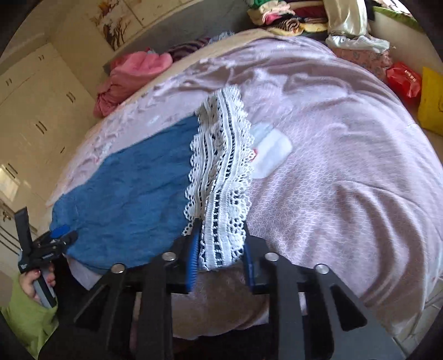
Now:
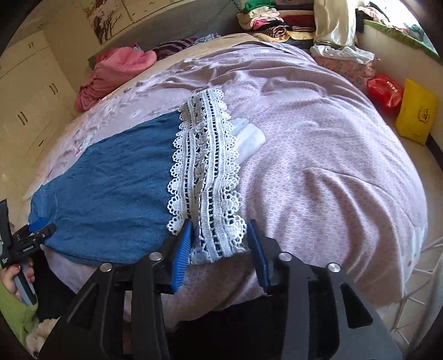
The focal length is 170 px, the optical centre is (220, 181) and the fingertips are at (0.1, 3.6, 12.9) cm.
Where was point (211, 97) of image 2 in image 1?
[227, 95]
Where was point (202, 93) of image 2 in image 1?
[218, 92]
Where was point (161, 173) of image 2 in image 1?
[179, 179]
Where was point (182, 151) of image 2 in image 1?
[199, 155]
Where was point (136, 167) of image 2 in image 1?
[154, 175]
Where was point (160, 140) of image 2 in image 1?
[177, 145]
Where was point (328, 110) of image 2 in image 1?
[356, 110]
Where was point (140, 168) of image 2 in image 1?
[158, 175]
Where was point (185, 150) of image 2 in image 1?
[202, 153]
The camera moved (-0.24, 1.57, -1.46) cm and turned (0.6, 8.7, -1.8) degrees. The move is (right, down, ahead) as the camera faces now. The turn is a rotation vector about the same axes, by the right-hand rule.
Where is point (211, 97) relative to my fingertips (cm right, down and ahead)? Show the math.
Same point in image 1: (227, 95)
Lens distortion: small
Without the rotation = (227, 95) rotated by (-0.6, -8.7, 1.8) degrees = (204, 97)
Disparity in x = 204 − 211 = -7 px, too small to triangulate
Depth by eye ≈ 19.4 cm
Right of the camera ≈ -1.1 cm
Down from the camera ≈ -10.5 cm
From the fingertips = (right, down, depth) − fingertips = (-1.1, -10.5, 19.4) − (0.1, 3.6, 12.9) = (-1.2, -14.1, 6.5) cm
If I closed now, would that point be between the fingertips? no
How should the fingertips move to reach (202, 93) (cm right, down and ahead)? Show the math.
Same point in image 1: (218, 92)
Lens distortion: too large to triangulate
Depth by eye ≈ 20.2 cm
Right of the camera ≈ -2.3 cm
Down from the camera ≈ -11.7 cm
From the fingertips = (right, down, depth) − fingertips = (-2.3, -11.7, 20.2) − (0.1, 3.6, 12.9) = (-2.4, -15.3, 7.3) cm
If I closed now, would that point be between the fingertips? no
